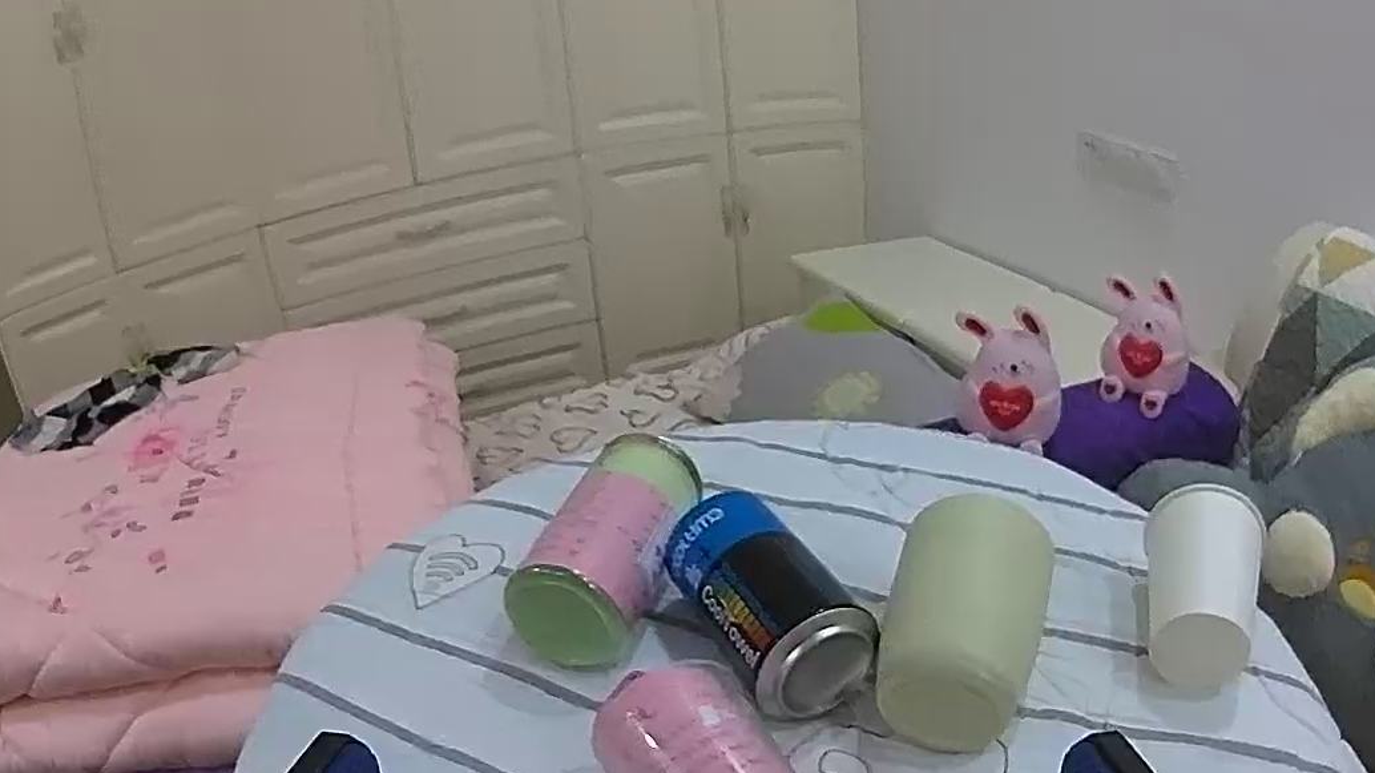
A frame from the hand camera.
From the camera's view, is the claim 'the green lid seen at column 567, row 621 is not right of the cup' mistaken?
No.

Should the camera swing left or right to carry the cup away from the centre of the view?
Left.

